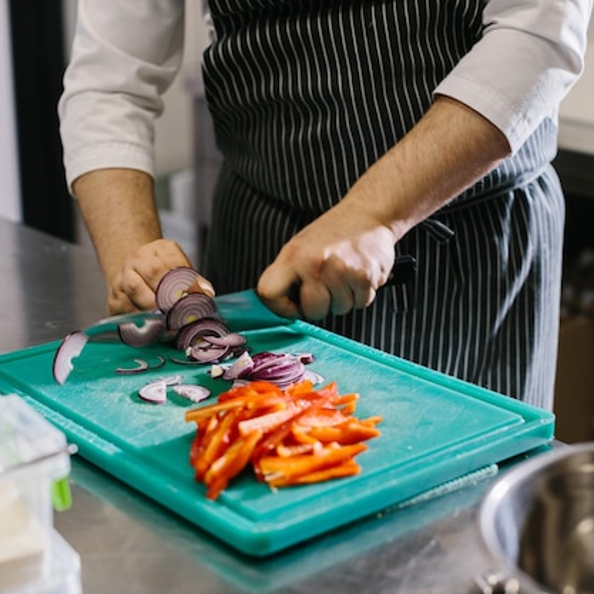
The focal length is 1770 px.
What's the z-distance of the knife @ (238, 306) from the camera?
178cm.
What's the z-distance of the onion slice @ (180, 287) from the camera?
172cm.
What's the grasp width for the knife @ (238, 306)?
4cm.
